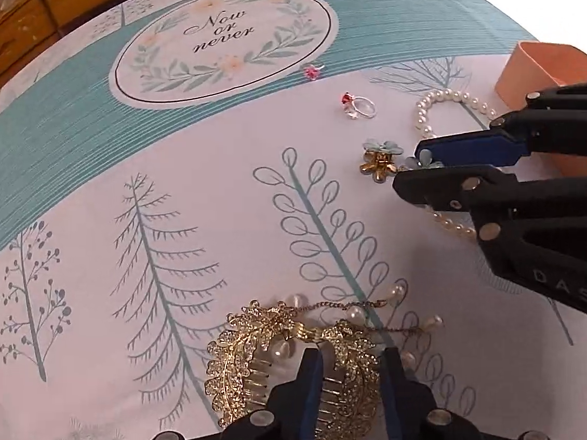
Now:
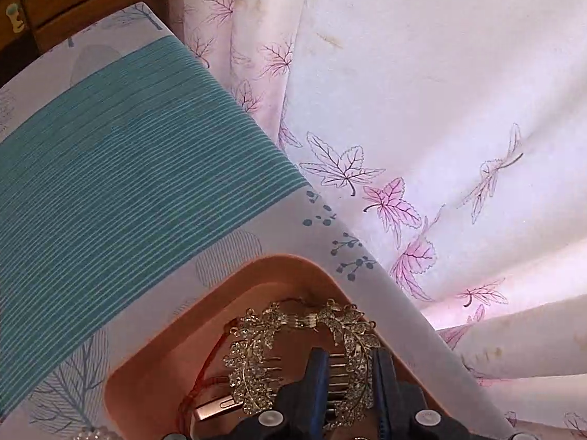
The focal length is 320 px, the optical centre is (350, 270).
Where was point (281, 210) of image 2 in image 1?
hidden
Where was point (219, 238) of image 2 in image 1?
hidden
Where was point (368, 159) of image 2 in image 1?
hidden
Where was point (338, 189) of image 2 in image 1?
hidden
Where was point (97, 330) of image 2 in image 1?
[459, 57]
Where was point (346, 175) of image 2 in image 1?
hidden
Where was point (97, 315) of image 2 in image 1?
[457, 51]
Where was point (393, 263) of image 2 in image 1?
hidden
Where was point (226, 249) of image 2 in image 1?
hidden
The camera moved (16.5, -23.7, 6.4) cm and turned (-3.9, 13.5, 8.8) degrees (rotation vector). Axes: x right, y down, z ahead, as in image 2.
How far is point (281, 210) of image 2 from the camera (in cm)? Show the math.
Match in image 1: hidden, so can't triangulate
Depth: about 20.2 cm
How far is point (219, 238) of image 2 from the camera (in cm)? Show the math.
Match in image 1: hidden, so can't triangulate
Depth: about 18.5 cm
